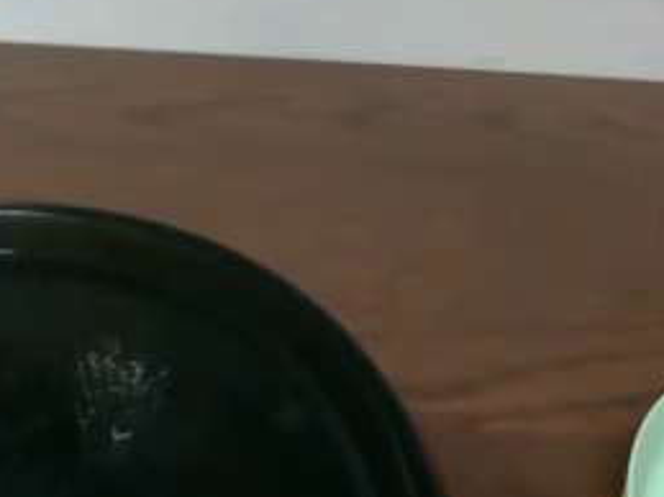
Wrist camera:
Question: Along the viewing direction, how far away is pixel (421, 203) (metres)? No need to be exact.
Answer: About 0.46 m from the camera.

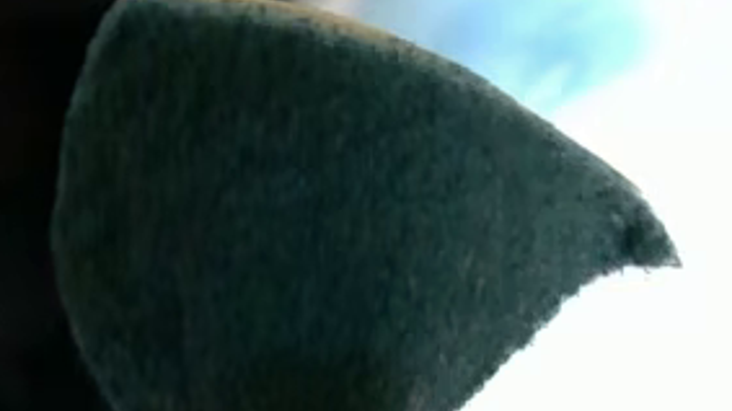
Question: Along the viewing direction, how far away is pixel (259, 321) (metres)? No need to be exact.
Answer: About 0.09 m from the camera.

